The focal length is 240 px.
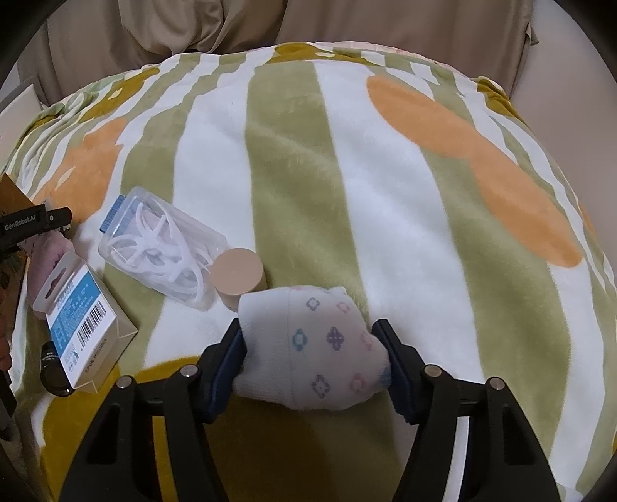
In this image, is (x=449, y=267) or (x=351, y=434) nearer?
(x=351, y=434)

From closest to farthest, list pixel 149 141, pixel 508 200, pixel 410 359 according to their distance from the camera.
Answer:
pixel 410 359 < pixel 508 200 < pixel 149 141

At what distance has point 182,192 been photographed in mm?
168

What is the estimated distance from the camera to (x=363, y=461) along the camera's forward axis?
3.07 inches

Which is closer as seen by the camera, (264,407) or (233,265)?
(264,407)

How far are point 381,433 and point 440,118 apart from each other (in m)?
0.231

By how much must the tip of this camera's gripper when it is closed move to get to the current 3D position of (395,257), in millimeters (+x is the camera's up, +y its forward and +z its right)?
(40, 9, 52)

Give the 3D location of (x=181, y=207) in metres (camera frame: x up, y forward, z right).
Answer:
(0.045, 0.167, -0.103)

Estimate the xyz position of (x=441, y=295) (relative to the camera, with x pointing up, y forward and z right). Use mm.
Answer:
(-19, 123, 79)

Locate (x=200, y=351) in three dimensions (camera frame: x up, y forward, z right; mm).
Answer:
(-52, 123, -65)

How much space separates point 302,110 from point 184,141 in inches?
4.38

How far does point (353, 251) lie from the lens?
148 millimetres

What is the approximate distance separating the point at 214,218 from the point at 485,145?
23.5cm

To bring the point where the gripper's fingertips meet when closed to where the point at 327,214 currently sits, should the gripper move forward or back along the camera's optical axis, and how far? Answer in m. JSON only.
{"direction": "forward", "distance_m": 0.026}

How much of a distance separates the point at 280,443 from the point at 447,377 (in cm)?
7.8

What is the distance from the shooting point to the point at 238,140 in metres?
0.172

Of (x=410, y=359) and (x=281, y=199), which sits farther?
(x=281, y=199)

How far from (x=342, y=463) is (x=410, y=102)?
26.0 centimetres

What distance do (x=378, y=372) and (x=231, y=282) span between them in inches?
3.67

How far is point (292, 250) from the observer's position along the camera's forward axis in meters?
0.156

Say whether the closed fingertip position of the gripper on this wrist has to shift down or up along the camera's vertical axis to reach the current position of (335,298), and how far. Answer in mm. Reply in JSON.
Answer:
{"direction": "up", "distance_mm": 22}

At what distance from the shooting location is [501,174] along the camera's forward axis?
129 mm

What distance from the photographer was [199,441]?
0.043 m

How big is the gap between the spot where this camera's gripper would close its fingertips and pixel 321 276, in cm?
3.4

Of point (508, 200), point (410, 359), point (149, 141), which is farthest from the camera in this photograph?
point (149, 141)

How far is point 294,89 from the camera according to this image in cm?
18.0

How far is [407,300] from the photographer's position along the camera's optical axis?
12.9 cm
